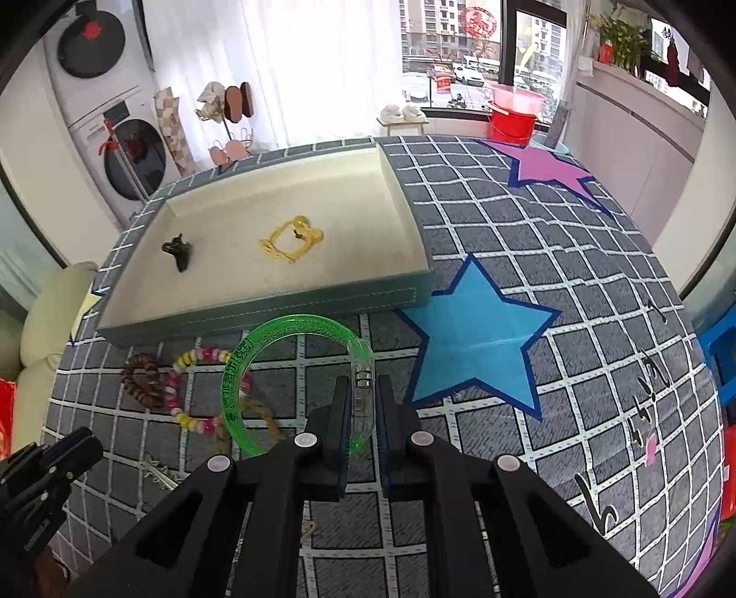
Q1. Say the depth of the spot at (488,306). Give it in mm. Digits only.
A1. 188

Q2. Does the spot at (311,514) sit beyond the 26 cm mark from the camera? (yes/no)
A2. no

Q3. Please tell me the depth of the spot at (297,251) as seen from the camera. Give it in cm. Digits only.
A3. 22.7

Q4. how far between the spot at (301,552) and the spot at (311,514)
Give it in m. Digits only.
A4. 0.025

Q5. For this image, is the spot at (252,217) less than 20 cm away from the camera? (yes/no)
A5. no

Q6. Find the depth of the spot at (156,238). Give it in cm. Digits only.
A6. 27.1

